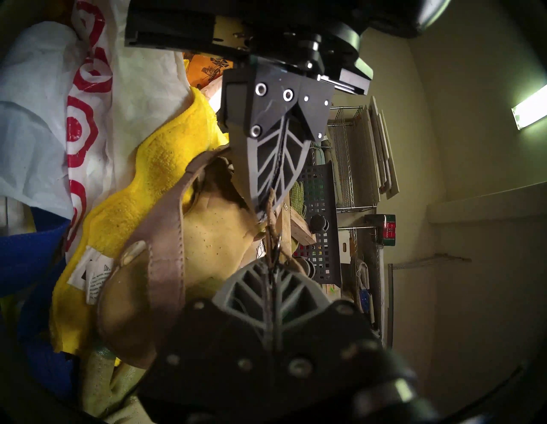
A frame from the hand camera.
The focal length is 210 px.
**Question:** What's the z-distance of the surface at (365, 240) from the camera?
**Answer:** 2.24 m.

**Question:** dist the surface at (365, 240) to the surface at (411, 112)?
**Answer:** 1.90 m.

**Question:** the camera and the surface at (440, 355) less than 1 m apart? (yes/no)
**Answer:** No.

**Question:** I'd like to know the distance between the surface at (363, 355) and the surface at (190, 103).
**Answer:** 0.23 m.

